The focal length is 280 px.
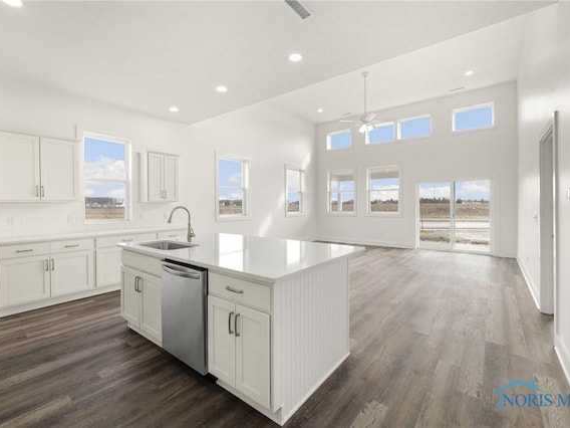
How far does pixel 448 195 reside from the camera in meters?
7.32

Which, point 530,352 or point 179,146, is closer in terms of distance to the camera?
point 530,352

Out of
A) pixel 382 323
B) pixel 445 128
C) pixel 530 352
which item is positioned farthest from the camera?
pixel 445 128

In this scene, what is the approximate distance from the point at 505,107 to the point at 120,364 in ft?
27.8

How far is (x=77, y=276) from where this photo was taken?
3769mm

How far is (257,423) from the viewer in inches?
64.4

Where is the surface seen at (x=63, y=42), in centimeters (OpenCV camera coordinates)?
(-224, -173, 283)

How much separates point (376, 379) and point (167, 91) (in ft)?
14.2

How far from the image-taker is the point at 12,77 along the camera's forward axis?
366 centimetres

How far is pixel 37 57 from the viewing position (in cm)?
313

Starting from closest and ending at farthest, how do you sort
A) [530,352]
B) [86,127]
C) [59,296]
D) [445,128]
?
[530,352], [59,296], [86,127], [445,128]

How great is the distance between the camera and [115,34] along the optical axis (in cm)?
270

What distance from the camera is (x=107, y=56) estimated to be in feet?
10.1

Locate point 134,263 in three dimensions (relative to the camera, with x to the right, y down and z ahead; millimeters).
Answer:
(-1427, 472, 2663)

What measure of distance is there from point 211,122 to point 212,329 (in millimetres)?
5294

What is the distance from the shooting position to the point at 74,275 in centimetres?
374

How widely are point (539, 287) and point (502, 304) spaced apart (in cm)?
45

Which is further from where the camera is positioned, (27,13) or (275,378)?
(27,13)

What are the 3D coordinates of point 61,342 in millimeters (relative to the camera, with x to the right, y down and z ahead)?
(-2106, 1207, 2639)

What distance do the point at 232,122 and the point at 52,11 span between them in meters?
4.37

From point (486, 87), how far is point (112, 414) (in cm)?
873

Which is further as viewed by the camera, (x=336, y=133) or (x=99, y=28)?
(x=336, y=133)

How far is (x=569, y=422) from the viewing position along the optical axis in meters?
1.64
